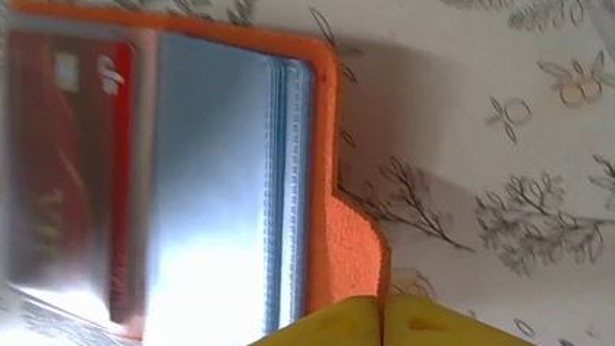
**Seen from the camera, to align the gripper with the red credit card at pixel (x=71, y=85), should I move the gripper right or left?**
Left.

**If you push the red credit card at pixel (x=71, y=85) sideways from its left side, as seen from the camera, does it move away from the gripper or toward the gripper?**
Toward the gripper.

